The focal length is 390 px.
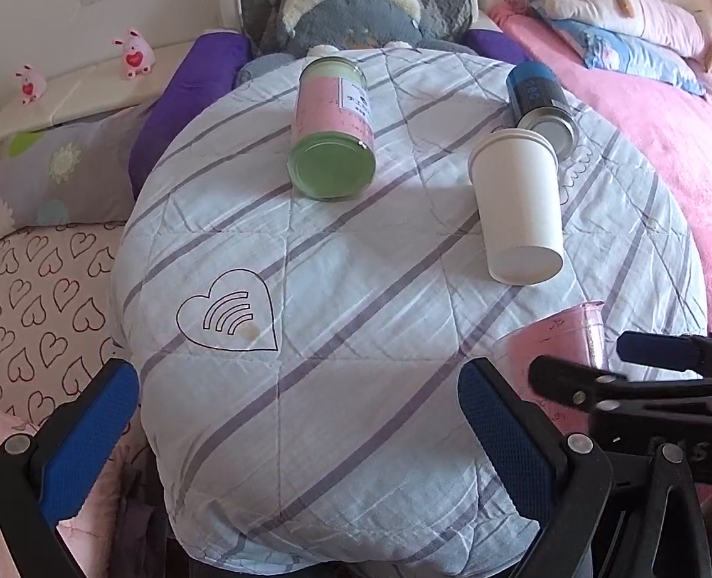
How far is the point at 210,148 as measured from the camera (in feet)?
1.093

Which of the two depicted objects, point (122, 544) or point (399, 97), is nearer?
point (399, 97)

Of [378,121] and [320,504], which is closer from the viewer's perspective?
[320,504]

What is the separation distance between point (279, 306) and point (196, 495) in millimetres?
144

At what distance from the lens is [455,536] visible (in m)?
0.175

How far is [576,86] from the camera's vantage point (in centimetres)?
72.9

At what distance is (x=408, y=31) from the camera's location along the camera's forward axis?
2.680ft

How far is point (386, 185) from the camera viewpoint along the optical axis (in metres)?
0.306

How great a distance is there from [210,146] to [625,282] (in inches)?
15.40

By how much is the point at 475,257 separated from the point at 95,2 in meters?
1.485

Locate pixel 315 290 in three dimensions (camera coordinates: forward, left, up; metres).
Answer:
(0.250, 0.026, -0.001)

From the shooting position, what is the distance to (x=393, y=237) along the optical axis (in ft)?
0.911

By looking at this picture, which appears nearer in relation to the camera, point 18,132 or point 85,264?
point 85,264

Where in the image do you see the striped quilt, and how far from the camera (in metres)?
[336, 277], 0.257 metres

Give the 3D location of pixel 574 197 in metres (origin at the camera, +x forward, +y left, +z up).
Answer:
(0.305, -0.203, 0.076)

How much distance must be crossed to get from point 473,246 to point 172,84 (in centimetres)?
74.7

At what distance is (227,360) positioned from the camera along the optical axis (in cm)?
22.2

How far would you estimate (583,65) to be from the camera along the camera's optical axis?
31.10 inches
